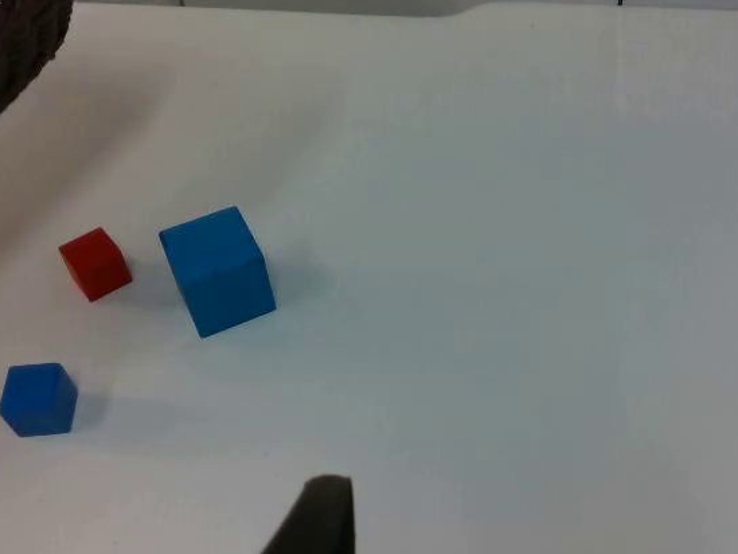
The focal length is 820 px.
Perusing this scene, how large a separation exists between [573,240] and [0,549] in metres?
0.375

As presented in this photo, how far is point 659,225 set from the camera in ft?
1.771

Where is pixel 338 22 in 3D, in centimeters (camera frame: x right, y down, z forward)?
(-2.7, -22.1, 72.6)

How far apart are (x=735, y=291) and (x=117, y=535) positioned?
37.9 cm

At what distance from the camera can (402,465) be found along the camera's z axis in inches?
16.87

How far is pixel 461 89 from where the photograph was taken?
65.3 centimetres

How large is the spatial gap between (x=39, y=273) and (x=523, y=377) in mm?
315

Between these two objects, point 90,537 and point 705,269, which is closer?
point 90,537

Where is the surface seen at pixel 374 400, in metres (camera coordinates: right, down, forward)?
(0.003, 0.069, 0.458)

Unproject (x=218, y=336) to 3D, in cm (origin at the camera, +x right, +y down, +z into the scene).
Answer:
(-9.1, 3.6, 49.5)

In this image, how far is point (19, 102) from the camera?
0.667 metres

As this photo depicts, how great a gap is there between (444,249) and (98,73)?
344 millimetres

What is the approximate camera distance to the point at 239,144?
0.619 metres

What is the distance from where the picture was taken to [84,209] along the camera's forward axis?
578 millimetres

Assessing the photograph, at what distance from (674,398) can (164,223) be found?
344mm

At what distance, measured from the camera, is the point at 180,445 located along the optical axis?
44.4 centimetres

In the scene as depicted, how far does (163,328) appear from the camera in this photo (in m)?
0.502

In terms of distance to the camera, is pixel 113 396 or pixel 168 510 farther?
pixel 113 396

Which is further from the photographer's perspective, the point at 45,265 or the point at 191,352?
the point at 45,265

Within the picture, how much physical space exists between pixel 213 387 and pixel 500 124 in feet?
0.984

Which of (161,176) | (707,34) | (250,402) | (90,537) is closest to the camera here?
(90,537)

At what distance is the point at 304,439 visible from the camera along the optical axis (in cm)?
44.3

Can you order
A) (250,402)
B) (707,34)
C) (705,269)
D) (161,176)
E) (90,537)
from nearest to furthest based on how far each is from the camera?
(90,537), (250,402), (705,269), (161,176), (707,34)
